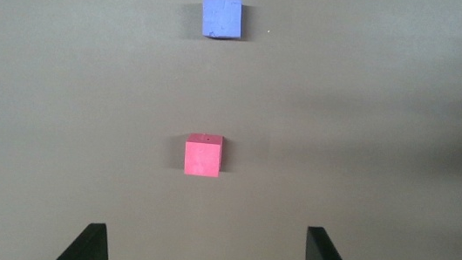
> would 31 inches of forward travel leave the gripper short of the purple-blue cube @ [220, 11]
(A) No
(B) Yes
(A) No
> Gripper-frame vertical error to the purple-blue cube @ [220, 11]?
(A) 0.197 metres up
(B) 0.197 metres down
(A) 0.197 metres up
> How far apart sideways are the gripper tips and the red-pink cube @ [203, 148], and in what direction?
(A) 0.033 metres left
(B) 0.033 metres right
(A) 0.033 metres left
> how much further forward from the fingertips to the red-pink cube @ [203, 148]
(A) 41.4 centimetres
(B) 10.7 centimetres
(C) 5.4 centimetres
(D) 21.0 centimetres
(A) 41.4 centimetres
